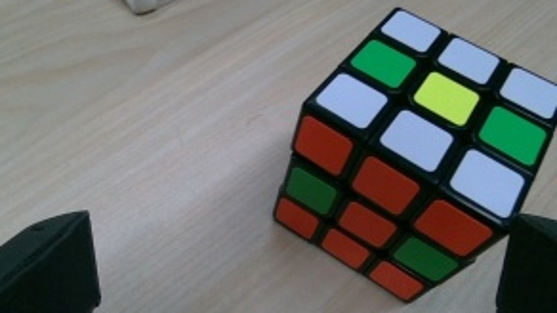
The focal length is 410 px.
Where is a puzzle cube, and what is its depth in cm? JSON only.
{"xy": [430, 119], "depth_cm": 9.9}
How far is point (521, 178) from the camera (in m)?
0.095
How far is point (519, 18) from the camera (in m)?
0.231
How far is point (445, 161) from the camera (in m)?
0.100
